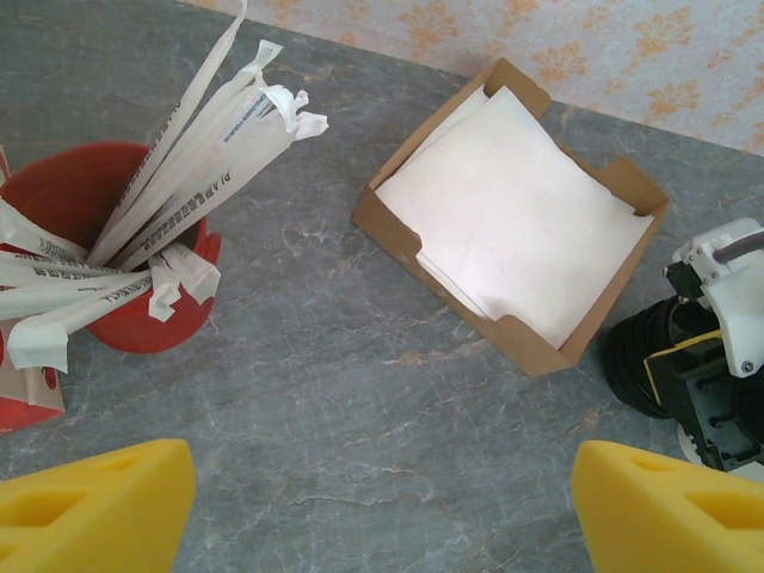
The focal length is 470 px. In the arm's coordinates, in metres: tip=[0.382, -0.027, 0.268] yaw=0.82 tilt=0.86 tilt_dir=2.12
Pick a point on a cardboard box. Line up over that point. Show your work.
Cardboard box: at (527, 349)
Spot straight below the gripper: (277, 467)
Error right in the picture: about 0.183 m
Error up in the picture: about 0.085 m
Picture right, in the arm's axes = (cos(yaw), sin(yaw)) = (cos(0.82), sin(0.82)) = (0.682, 0.731)
Picture up, in the arm's axes = (-sin(yaw), cos(yaw)) = (-0.731, 0.682)
Move = error right * picture right + error up * picture up = 0.183 * (0.682, 0.731) + 0.085 * (-0.731, 0.682) = (0.063, 0.192) m
Goal = tip + move = (0.382, -0.027) + (0.063, 0.192) = (0.445, 0.165) m
Distance to move = sqrt(0.063^2 + 0.192^2) = 0.202 m
Lined up already (within 0.02 m)? 0.202 >= 0.02, so no
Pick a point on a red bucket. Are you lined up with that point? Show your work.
Red bucket: at (69, 190)
Spot straight below the gripper: (277, 467)
Error right in the picture: about -0.134 m
Error up in the picture: about 0.146 m
Picture right, in the arm's axes = (cos(yaw), sin(yaw)) = (cos(0.82), sin(0.82)) = (0.682, 0.731)
Picture up, in the arm's axes = (-sin(yaw), cos(yaw)) = (-0.731, 0.682)
Move = error right * picture right + error up * picture up = -0.134 * (0.682, 0.731) + 0.146 * (-0.731, 0.682) = (-0.198, 0.002) m
Goal = tip + move = (0.382, -0.027) + (-0.198, 0.002) = (0.184, -0.025) m
Distance to move = sqrt((-0.198)^2 + 0.002^2) = 0.198 m
Lined up (within 0.02 m)? 0.198 >= 0.02, so no
